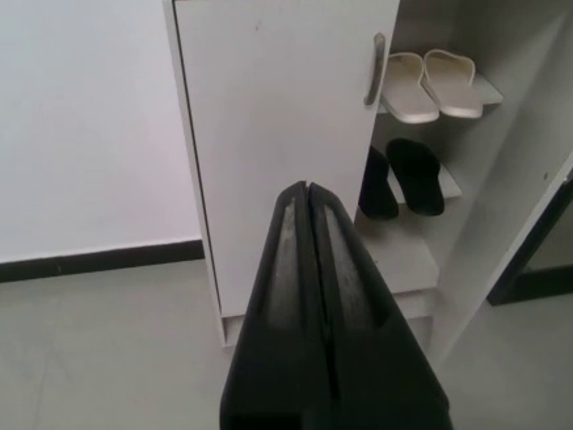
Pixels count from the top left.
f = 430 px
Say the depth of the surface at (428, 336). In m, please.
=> Its depth is about 0.969 m.
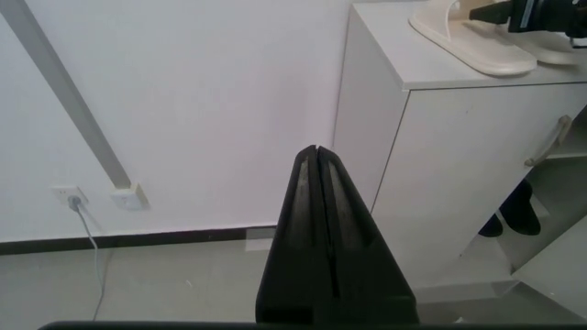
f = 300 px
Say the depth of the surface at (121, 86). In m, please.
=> Its depth is about 0.595 m.
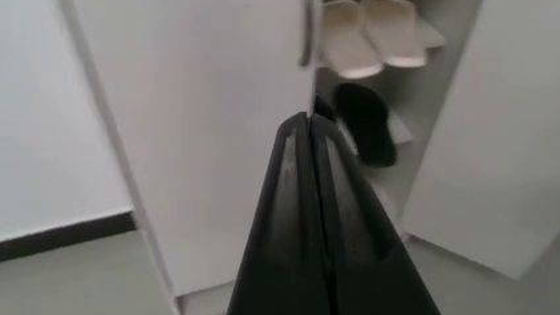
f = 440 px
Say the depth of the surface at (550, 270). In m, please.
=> Its depth is about 0.988 m.
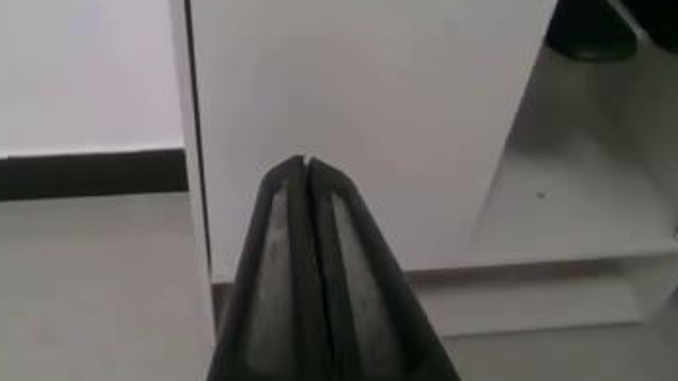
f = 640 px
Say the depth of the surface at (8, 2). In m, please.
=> Its depth is about 0.618 m.
